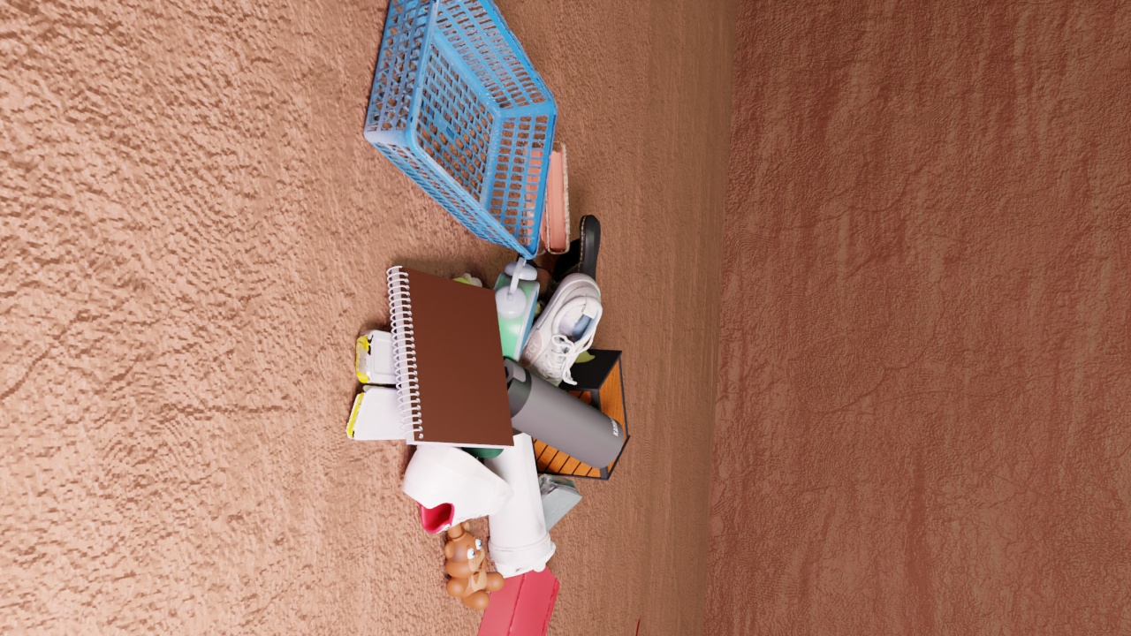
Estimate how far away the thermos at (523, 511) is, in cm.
121.9
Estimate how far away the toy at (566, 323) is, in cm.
129.4
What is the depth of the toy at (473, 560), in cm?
111.3
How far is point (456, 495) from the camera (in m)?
1.012
